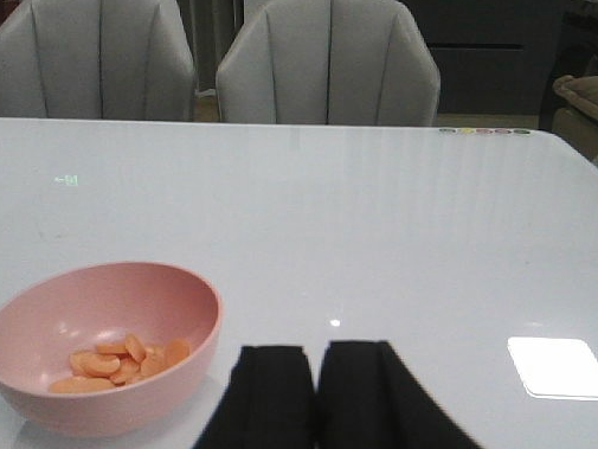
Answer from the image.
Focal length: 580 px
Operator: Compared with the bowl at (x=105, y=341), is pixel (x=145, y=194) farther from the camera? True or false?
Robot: true
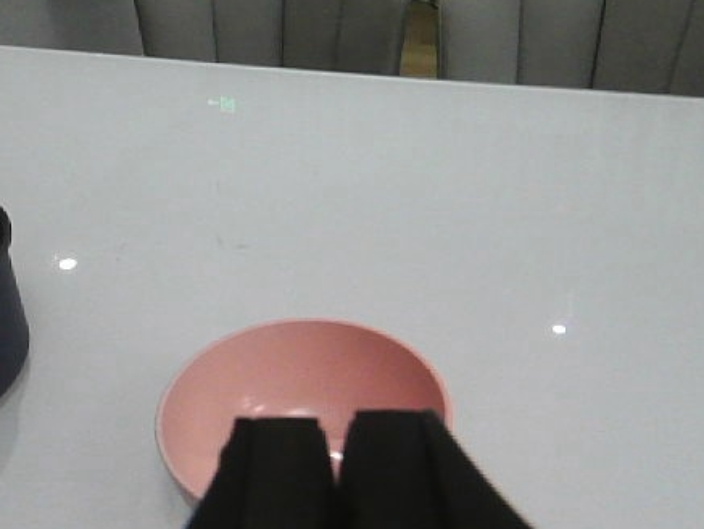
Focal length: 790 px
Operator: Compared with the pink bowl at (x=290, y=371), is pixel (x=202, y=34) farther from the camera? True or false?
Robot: true
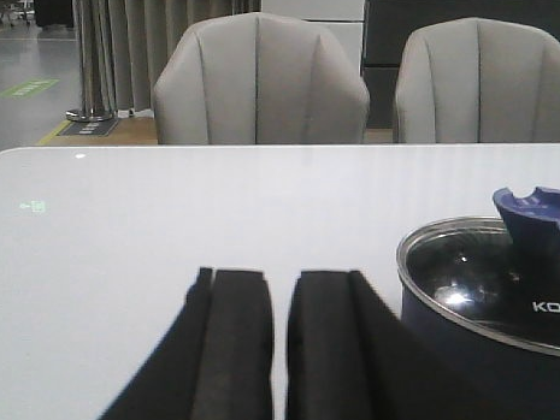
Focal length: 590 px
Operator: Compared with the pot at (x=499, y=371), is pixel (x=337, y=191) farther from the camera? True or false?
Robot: true
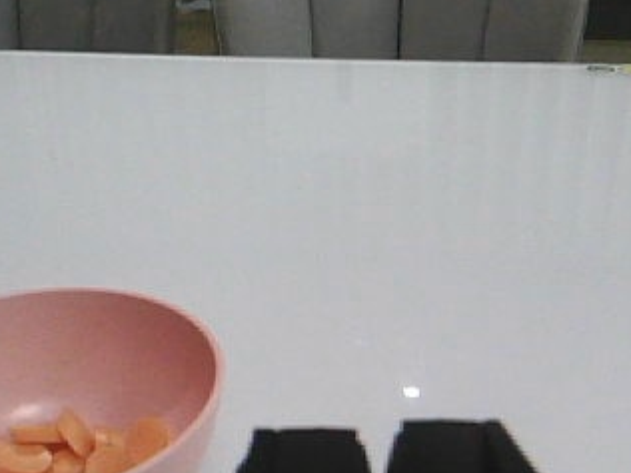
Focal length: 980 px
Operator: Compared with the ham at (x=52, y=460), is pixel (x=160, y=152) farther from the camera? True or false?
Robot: true
